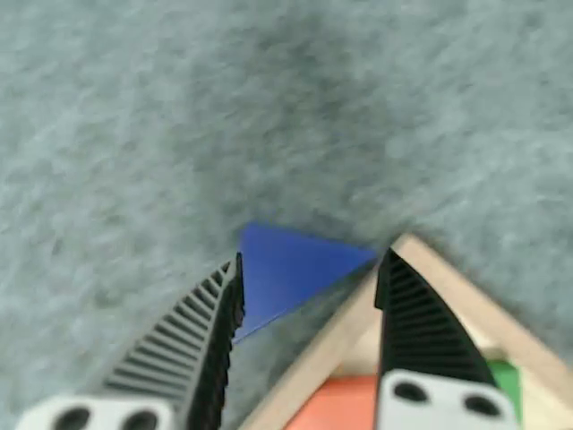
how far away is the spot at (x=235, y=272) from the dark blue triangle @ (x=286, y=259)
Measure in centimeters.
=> 3 cm
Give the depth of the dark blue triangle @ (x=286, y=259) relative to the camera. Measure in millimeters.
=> 143 mm
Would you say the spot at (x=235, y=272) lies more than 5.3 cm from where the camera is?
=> Yes
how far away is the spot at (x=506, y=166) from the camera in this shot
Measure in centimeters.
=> 14 cm
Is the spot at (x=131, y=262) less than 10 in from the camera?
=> Yes
